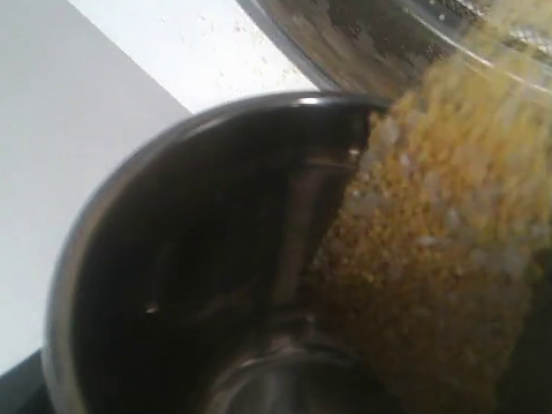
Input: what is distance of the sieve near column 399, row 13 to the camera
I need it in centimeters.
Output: About 17.3 centimeters from the camera.
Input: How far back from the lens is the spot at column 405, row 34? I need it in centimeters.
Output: The depth is 17.3 centimeters.
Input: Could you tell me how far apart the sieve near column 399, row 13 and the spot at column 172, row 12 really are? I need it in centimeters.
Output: Estimated: 21.3 centimeters.
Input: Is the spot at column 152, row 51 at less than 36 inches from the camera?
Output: yes
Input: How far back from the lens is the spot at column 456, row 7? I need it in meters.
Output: 0.167 meters or so.
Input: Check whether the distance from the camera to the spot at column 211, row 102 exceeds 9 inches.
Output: yes
